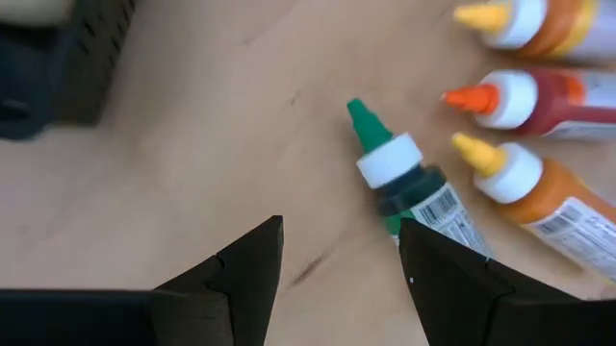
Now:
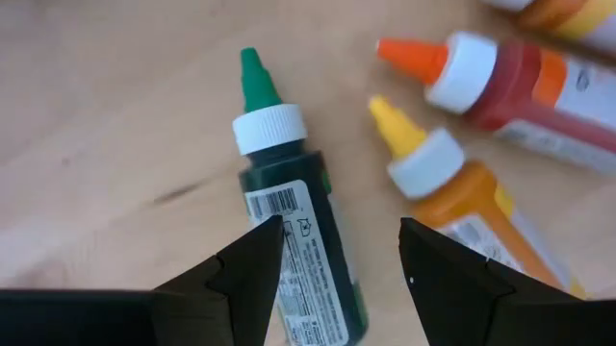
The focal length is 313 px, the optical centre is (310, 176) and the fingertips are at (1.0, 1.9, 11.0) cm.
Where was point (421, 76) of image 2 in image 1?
[481, 109]
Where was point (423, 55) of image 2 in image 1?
[480, 94]
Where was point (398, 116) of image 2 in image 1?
[480, 143]
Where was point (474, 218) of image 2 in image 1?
[570, 202]
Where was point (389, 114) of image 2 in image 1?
[473, 144]
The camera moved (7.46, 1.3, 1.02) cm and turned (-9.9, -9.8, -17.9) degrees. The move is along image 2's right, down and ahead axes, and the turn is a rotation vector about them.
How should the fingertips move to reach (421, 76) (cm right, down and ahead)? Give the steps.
Same point in image 1: (481, 109)
Lens distortion: small
Without the rotation = (481, 109) rotated by (9.9, 9.8, 17.9) degrees = (592, 114)
Disparity in x = 592 - 421 = 171 px
Pixels from centre = 592 - 310 = 282 px
Depth = (focal length × move right - pixels from centre × move ahead) / disparity = (313 × 7.46 - 282 × 1.02) / 171 = (2334.98 - 287.64) / 171 = 2047.34 / 171 = 12.0 cm
Right of the camera = (x - centre x) × depth / focal length = (421 - 310) × 12.0 / 313 = 4.3 cm
Down from the camera = (y - centre y) × depth / focal length = (76 - 176) × 12.0 / 313 = -3.8 cm
From the fingertips = (right, down, depth) - fingertips = (4.3, -3.8, 12.0) - (1.0, 1.9, 11.0) = (3.3, -5.7, 1.0) cm
Would closing now pinch that exact spot? no
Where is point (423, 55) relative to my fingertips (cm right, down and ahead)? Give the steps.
Same point in image 1: (480, 94)
Lens distortion: small
Without the rotation = (480, 94) rotated by (9.9, 9.8, 17.9) degrees = (599, 97)
Disparity in x = 599 - 423 = 176 px
Pixels from centre = 599 - 310 = 289 px
Depth = (focal length × move right - pixels from centre × move ahead) / disparity = (313 × 7.46 - 289 × 1.02) / 176 = (2334.98 - 294.78) / 176 = 2040.2 / 176 = 11.6 cm
Right of the camera = (x - centre x) × depth / focal length = (423 - 310) × 11.6 / 313 = 4.2 cm
Down from the camera = (y - centre y) × depth / focal length = (55 - 176) × 11.6 / 313 = -4.5 cm
From the fingertips = (right, down, depth) - fingertips = (4.2, -4.5, 11.6) - (1.0, 1.9, 11.0) = (3.2, -6.4, 0.6) cm
Would closing now pinch that exact spot? no
